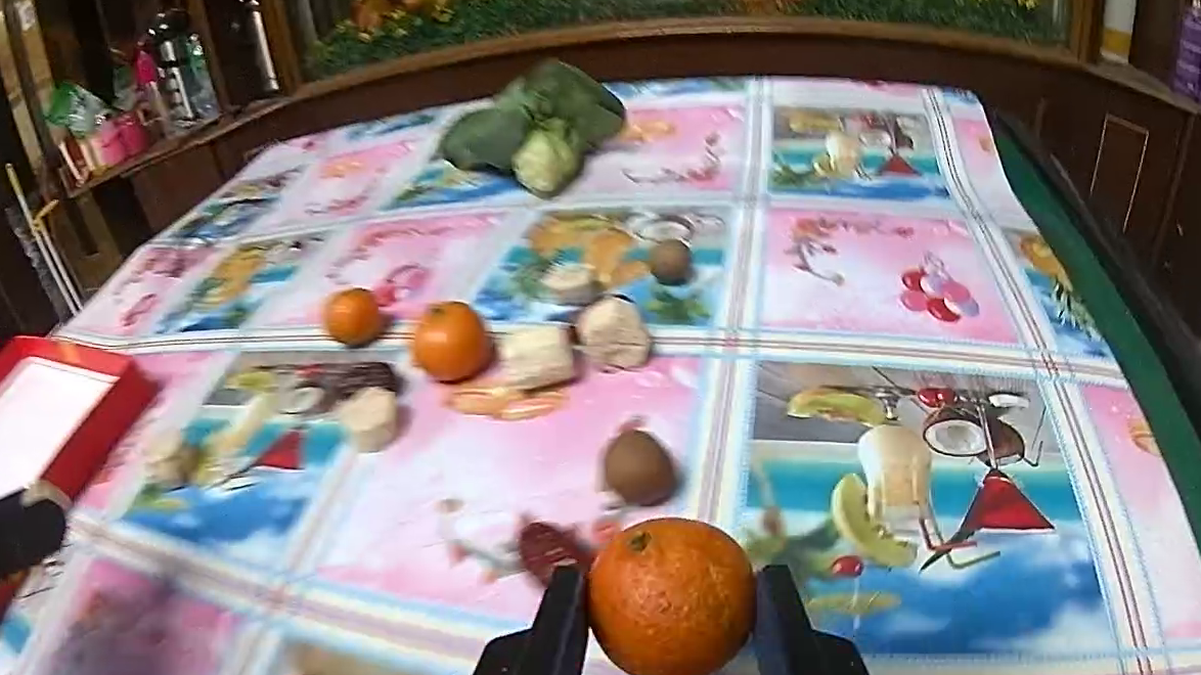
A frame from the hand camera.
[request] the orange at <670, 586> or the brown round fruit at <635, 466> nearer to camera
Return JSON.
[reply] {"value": "orange"}
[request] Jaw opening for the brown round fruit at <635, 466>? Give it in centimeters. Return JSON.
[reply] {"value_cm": 2.6}
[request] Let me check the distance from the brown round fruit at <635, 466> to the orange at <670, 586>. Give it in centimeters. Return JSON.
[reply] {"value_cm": 8.8}
